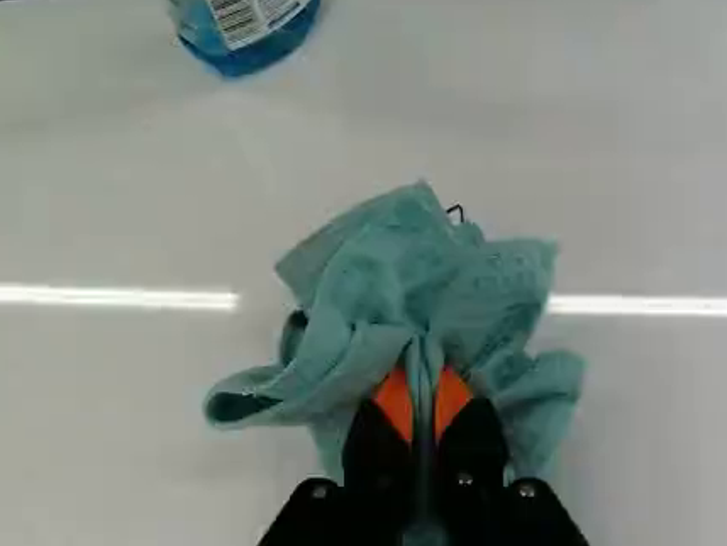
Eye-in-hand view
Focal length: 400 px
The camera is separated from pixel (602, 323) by 21.4 centimeters.
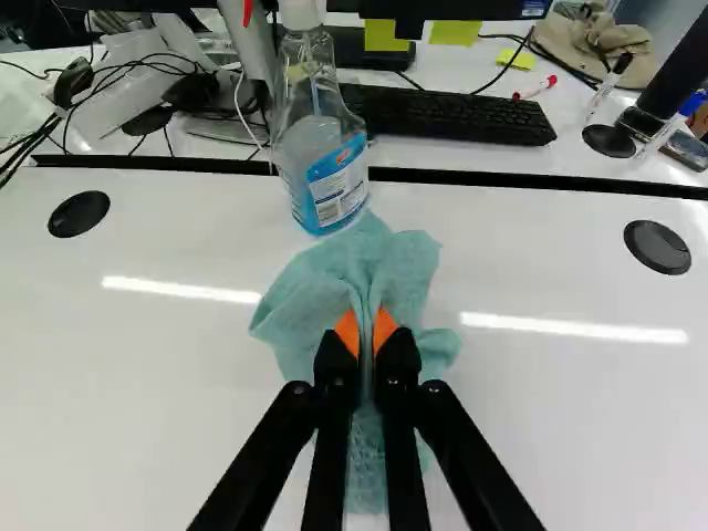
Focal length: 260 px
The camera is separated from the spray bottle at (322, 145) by 26.1 centimeters.
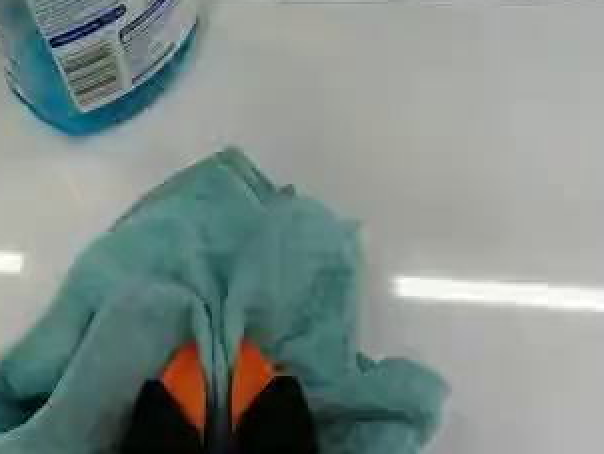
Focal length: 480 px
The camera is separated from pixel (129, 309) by 16.2 centimeters.
